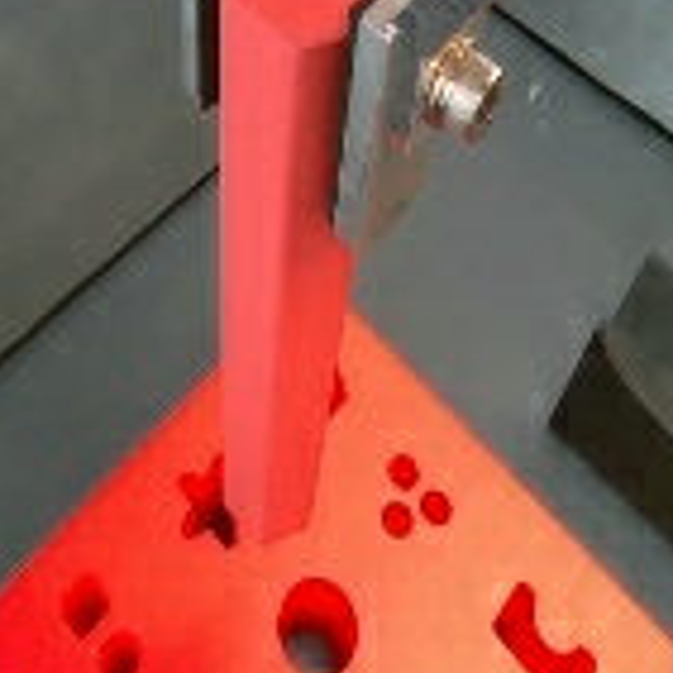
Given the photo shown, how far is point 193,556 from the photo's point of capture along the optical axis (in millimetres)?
346

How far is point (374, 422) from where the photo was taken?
39.1 cm

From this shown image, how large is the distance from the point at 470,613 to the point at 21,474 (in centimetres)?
24.4

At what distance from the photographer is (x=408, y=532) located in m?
0.377

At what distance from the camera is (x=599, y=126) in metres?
0.591

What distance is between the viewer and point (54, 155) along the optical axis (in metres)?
0.441

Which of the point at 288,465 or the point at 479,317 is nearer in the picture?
the point at 288,465

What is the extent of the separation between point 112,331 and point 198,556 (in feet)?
0.500

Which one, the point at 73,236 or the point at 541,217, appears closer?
the point at 73,236

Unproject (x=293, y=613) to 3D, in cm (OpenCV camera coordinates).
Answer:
(-2.1, 10.0, 36.8)

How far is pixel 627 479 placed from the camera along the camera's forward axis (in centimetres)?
43.9

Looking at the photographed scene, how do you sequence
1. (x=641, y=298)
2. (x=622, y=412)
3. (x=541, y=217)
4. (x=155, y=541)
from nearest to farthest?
(x=155, y=541)
(x=622, y=412)
(x=641, y=298)
(x=541, y=217)

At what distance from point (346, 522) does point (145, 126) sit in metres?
0.243

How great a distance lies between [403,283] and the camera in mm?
499

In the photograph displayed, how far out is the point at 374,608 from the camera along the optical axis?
0.347 meters

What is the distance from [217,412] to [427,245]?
0.197 m

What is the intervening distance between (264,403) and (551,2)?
51.9 cm

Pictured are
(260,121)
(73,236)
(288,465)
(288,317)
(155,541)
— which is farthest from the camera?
(73,236)

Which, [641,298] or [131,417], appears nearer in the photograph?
[131,417]

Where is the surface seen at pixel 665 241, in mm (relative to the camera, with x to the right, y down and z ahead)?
(227, -50, 544)

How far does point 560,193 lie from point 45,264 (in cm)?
35.8

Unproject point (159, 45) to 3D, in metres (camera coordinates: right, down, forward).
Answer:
(-0.117, -0.146, 0.482)

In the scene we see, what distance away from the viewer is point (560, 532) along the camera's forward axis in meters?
0.376
